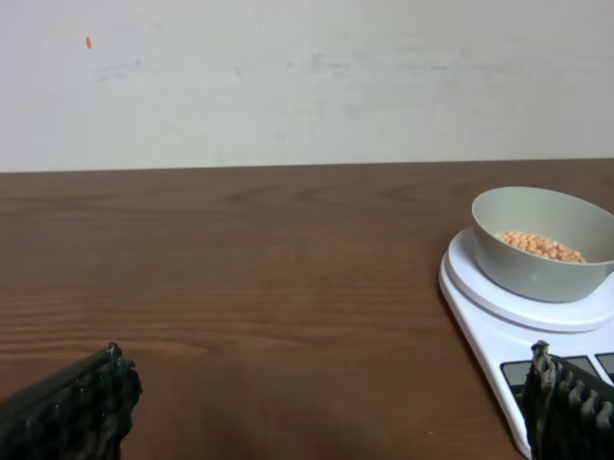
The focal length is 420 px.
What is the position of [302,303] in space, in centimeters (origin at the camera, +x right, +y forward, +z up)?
(-0.3, 36.0, -6.3)

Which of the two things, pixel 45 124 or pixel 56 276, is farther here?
pixel 45 124

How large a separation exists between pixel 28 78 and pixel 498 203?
1.874 feet

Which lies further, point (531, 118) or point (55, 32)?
point (531, 118)

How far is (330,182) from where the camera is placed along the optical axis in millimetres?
570

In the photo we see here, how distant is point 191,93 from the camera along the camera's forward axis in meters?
0.559

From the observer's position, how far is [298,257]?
0.418 metres

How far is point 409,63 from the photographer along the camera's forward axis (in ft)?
1.835

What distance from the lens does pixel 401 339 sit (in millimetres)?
324

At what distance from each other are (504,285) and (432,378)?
90mm

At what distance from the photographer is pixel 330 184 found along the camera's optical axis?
0.562m

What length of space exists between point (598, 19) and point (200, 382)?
2.209ft

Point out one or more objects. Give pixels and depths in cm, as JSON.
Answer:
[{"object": "bowl", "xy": [539, 277], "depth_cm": 28.5}]

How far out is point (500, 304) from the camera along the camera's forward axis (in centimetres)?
30.3

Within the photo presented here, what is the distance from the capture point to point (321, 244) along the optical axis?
17.28 inches

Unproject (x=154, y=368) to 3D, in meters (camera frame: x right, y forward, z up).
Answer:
(-0.108, 0.301, -0.099)

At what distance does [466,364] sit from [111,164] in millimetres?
529

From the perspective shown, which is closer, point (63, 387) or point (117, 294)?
point (63, 387)
